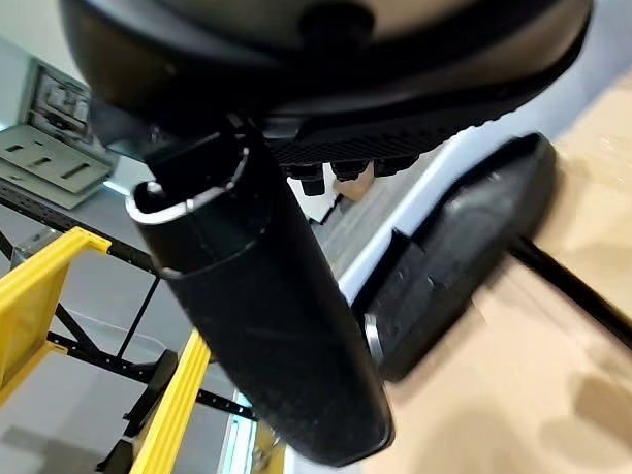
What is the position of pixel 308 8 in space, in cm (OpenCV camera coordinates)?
(-0.1, -3.1, 4.3)

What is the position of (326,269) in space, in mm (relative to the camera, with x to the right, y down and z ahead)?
(3, 7, 72)

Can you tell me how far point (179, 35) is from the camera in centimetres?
4.4

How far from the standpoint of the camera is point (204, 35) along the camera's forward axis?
0.045 m

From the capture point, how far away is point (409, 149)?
7.7 centimetres

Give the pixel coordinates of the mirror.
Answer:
(467,254)

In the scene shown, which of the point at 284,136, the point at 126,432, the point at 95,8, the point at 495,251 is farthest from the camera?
the point at 126,432

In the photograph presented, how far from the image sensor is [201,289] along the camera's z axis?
0.196 feet

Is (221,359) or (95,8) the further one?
(221,359)

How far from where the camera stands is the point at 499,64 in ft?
0.171

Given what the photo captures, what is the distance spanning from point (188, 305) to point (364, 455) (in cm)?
6.7

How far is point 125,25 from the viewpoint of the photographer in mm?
42

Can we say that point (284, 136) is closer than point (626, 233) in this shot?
Yes

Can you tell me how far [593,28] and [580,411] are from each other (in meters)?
0.332

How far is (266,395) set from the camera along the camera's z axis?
0.237 feet

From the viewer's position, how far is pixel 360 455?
87 mm
